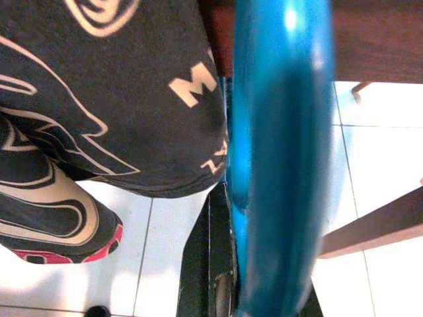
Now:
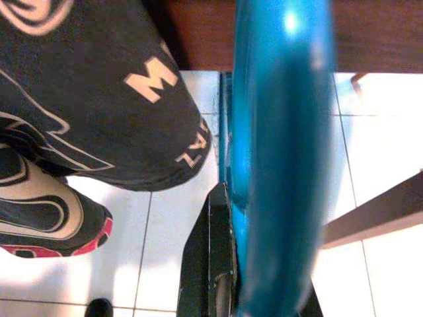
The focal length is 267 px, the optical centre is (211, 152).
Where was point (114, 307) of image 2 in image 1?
[112, 315]
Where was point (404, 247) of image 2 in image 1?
[405, 259]
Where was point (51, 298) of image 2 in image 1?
[48, 305]
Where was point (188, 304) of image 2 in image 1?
on the gripper
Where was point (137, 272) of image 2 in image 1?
[136, 280]
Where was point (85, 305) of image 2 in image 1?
[82, 312]
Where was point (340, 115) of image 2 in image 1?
[341, 125]
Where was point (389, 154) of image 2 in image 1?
[390, 164]
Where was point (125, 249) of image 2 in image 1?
[124, 257]
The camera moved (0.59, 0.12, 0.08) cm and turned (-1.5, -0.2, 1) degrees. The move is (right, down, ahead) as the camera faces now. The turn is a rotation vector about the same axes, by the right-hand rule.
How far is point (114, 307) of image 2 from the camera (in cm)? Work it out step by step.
Same point in image 1: (112, 315)
Lens distortion: small
With the camera's turn undone = (112, 315) rotated by (1.5, 0.2, -1) degrees = (117, 307)
Disparity in x = 117 - 114 = 3 px, too small to triangulate
Depth by eye ≈ 59.4 cm
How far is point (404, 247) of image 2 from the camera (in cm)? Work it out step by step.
Same point in image 1: (405, 259)
Lens distortion: small
With the camera's turn undone = (405, 259) rotated by (1.5, 0.2, -1) degrees = (406, 248)
Disparity in x = 406 - 404 = 2 px, too small to triangulate
Depth by eye ≈ 62.8 cm
